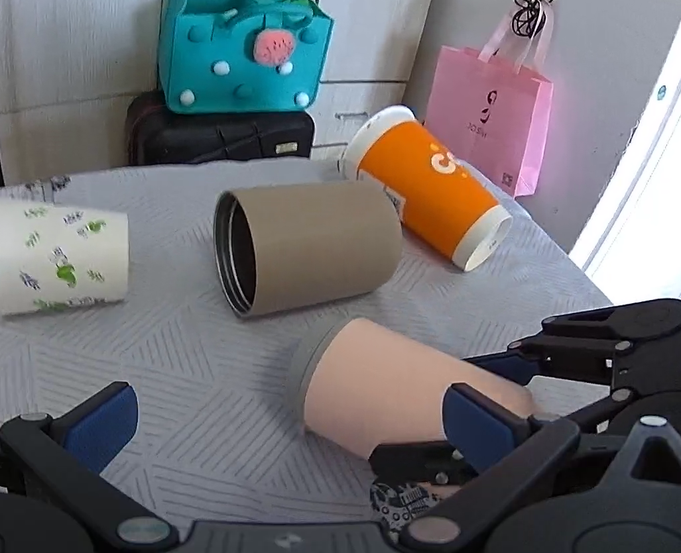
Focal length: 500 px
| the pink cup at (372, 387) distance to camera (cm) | 20.9 |
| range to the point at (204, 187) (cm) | 39.1 |
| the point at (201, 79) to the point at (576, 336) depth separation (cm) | 54.8 |
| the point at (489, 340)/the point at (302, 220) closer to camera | point at (302, 220) |
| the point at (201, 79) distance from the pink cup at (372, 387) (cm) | 72.9 |
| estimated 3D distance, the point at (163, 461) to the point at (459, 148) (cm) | 102.1 |
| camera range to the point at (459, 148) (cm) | 109.2 |
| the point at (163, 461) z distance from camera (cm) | 21.6 |
